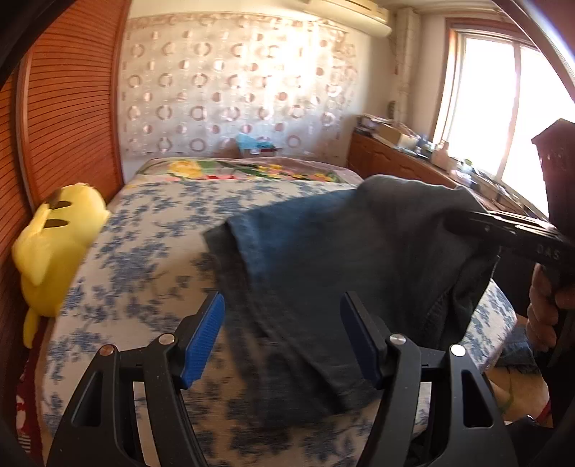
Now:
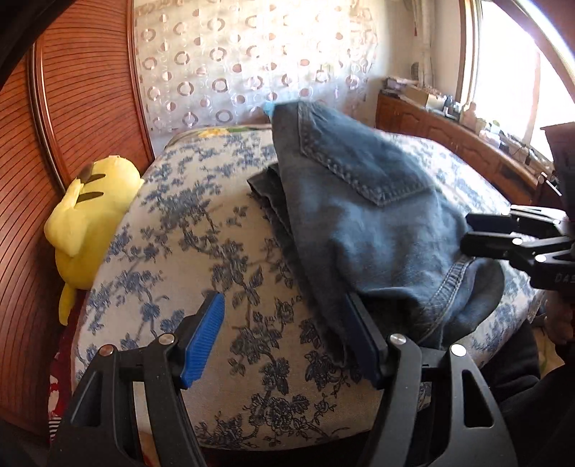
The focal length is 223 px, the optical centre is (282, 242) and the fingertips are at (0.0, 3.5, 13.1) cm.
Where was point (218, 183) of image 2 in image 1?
[167, 244]
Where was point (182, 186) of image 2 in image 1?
[134, 242]
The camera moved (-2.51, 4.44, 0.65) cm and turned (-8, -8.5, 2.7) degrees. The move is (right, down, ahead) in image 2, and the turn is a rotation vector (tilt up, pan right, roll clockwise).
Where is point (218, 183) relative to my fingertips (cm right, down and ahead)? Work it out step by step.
In image 1: (167, 244)
Lens distortion: too large to triangulate
Depth by eye ≈ 25.9 cm
Right of the camera ≈ -7.8 cm
Down from the camera ≈ -7.3 cm
From the fingertips = (right, down, depth) - fingertips = (-7.8, -7.3, 25.9) - (0.0, 3.5, 13.1) = (-7.8, -10.8, 12.8) cm
If I closed now, would that point be between the fingertips? no
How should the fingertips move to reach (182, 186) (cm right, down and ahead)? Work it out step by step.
In image 1: (134, 242)
Lens distortion: too large to triangulate
Depth by eye ≈ 25.7 cm
Right of the camera ≈ -12.7 cm
Down from the camera ≈ -7.1 cm
From the fingertips = (right, down, depth) - fingertips = (-12.7, -7.1, 25.7) - (0.0, 3.5, 13.1) = (-12.7, -10.6, 12.6) cm
If I closed now, would that point be between the fingertips? no
